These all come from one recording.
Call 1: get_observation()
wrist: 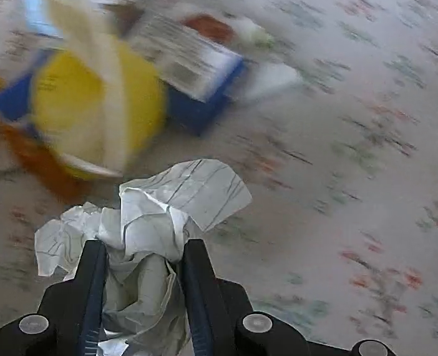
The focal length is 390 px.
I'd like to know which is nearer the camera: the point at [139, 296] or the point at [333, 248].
the point at [139, 296]

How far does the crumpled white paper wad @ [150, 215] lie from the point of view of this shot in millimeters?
121 mm

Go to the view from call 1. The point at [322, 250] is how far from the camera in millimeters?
206 mm

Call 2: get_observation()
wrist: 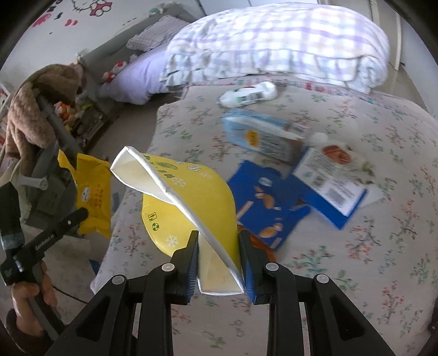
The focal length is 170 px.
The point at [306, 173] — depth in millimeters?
173 mm

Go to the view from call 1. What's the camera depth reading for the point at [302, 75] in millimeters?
280 mm

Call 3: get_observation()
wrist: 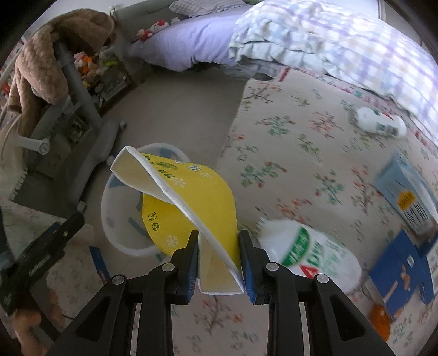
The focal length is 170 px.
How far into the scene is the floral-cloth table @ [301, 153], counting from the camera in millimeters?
186 mm

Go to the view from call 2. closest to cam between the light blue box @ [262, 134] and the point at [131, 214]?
the light blue box @ [262, 134]

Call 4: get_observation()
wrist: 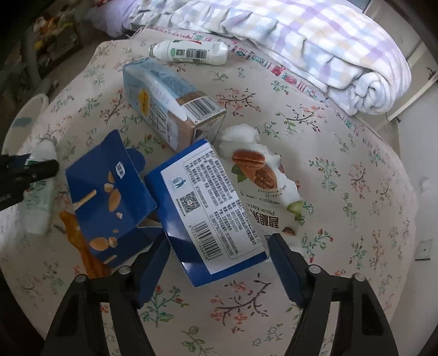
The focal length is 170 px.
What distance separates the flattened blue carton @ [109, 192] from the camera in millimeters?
112 mm

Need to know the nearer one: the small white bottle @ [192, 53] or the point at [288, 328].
the point at [288, 328]

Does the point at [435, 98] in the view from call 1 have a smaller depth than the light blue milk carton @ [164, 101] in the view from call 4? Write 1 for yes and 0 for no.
0

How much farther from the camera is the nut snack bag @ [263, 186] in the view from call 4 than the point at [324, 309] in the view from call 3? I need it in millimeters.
94 mm

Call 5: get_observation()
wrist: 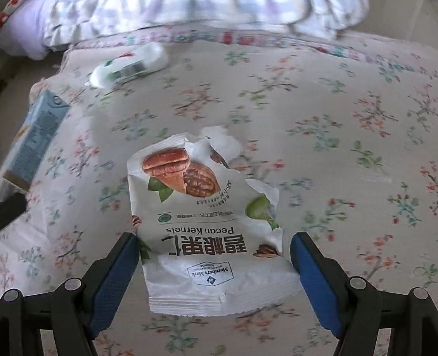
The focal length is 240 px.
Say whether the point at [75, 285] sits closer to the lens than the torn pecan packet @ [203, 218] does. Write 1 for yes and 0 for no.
1

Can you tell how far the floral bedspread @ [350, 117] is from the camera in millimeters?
212 mm

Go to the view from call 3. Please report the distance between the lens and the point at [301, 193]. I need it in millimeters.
169 mm

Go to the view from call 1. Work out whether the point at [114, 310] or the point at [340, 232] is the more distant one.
the point at [340, 232]

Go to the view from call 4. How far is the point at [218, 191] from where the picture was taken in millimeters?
103 mm

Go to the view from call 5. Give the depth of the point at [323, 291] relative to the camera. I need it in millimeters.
74 mm

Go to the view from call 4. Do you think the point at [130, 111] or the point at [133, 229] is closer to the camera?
the point at [133, 229]

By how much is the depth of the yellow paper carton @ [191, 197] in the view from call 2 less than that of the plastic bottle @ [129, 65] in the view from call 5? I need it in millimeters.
161 mm

